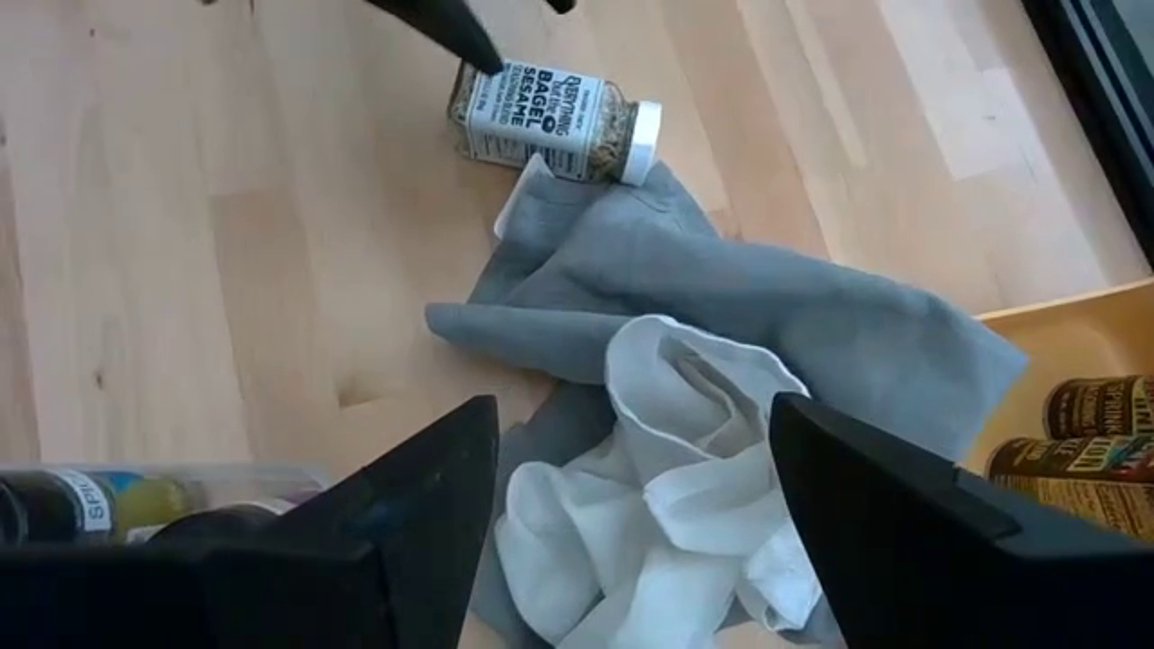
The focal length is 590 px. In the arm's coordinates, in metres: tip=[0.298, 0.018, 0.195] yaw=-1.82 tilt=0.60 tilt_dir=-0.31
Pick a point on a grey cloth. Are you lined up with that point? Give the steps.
Grey cloth: at (610, 255)
Where the gripper would land, going straight down: (579, 452)
Offset right in the image: about 0.011 m
Offset up in the image: about 0.083 m
Image right, in the arm's axes = (cos(yaw), sin(yaw)) = (cos(-1.82), sin(-1.82)) = (-0.247, -0.969)
Image up, in the arm's axes = (-sin(yaw), cos(yaw)) = (0.969, -0.247)
Move = offset right * image right + offset up * image up = 0.011 * (-0.247, -0.969) + 0.083 * (0.969, -0.247) = (0.078, -0.031) m
Goal = tip + move = (0.298, 0.018) + (0.078, -0.031) = (0.376, -0.013) m
Length of the move = sqrt(0.078^2 + (-0.031)^2) = 0.084 m
Lined up (within 0.02 m)? 0.084 >= 0.02, so no
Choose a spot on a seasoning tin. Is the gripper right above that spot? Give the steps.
Seasoning tin: at (1095, 406)
Where the gripper would land, going straight down: (579, 452)
Offset right in the image: about 0.265 m
Offset up in the image: about 0.022 m
Image right, in the arm's axes = (cos(yaw), sin(yaw)) = (cos(-1.82), sin(-1.82)) = (-0.247, -0.969)
Image up, in the arm's axes = (-sin(yaw), cos(yaw)) = (0.969, -0.247)
Move = offset right * image right + offset up * image up = 0.265 * (-0.247, -0.969) + 0.022 * (0.969, -0.247) = (-0.044, -0.262) m
Goal = tip + move = (0.298, 0.018) + (-0.044, -0.262) = (0.254, -0.244) m
Length of the move = sqrt((-0.044)^2 + (-0.262)^2) = 0.266 m
Lined up (within 0.02 m)? 0.266 >= 0.02, so no
